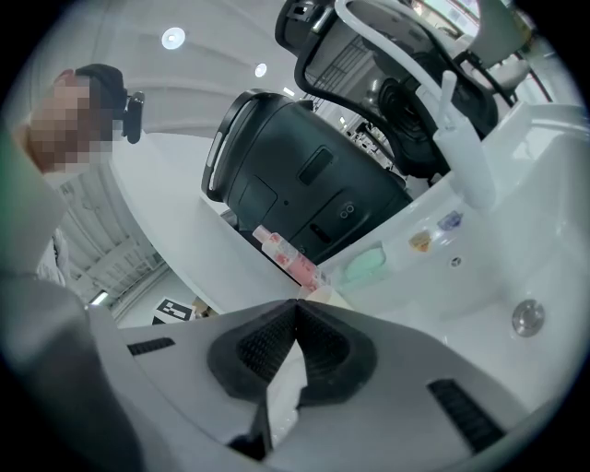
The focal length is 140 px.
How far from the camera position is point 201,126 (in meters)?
3.394

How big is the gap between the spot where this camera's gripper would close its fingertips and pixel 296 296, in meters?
0.450

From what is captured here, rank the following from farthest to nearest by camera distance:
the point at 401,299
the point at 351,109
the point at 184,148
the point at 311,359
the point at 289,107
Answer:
the point at 184,148, the point at 351,109, the point at 289,107, the point at 401,299, the point at 311,359

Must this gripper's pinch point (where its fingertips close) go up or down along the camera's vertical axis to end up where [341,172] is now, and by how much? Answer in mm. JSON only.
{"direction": "up", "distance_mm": 225}

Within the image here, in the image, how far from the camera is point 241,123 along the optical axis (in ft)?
1.242

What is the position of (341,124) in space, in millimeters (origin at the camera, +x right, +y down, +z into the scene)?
(1529, -3683, 3901)

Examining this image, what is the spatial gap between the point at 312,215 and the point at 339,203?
0.301 feet

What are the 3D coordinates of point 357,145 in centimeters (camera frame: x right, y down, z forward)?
(18.4, -26.8, 36.1)

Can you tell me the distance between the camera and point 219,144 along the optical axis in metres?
0.365

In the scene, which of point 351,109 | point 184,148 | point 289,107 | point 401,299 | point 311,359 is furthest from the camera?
point 184,148

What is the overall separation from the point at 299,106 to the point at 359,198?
35.0cm

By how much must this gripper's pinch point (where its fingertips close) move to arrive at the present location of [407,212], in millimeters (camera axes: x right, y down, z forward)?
(212, -92, 111)

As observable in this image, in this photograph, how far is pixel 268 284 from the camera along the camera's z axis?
18.84 inches

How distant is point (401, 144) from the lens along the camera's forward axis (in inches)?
16.10

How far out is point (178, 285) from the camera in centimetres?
284.4

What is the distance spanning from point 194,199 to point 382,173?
67.6cm

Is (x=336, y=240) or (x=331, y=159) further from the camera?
(x=336, y=240)

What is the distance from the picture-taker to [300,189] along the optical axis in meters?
0.418

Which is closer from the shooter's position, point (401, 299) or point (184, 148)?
point (401, 299)

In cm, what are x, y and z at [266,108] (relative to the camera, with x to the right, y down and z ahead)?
(-9.2, -39.2, 34.5)

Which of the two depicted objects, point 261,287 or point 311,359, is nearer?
point 311,359

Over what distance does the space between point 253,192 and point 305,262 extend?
12.69 inches

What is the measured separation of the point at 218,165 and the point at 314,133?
15.24 inches

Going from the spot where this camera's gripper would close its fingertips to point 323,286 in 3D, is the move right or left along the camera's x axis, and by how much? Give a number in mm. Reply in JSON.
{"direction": "right", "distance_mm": 66}

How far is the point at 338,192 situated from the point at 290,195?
0.149 m

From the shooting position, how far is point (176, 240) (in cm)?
36.6

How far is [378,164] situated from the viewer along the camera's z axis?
1.187 ft
